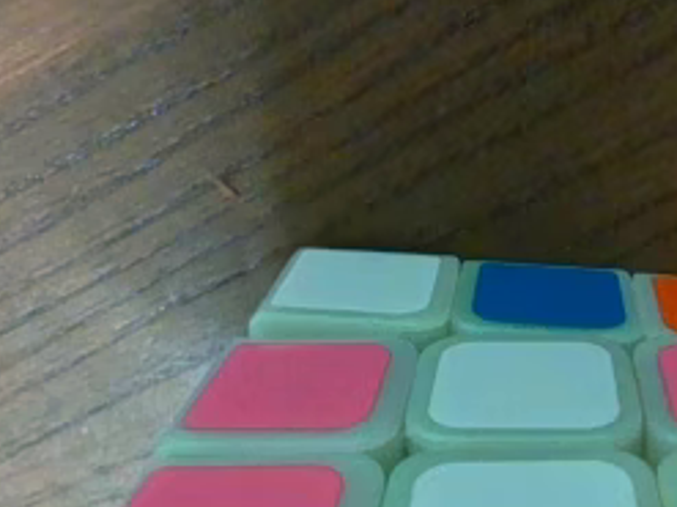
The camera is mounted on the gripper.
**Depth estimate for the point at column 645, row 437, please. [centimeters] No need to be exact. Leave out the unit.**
7

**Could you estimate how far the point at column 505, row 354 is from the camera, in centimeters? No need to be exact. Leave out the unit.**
8

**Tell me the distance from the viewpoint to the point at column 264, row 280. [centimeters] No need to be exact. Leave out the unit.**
11

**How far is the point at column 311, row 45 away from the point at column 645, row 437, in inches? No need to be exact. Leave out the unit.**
2

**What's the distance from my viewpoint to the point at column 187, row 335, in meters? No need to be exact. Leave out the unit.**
0.11

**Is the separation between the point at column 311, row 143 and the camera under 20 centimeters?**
yes

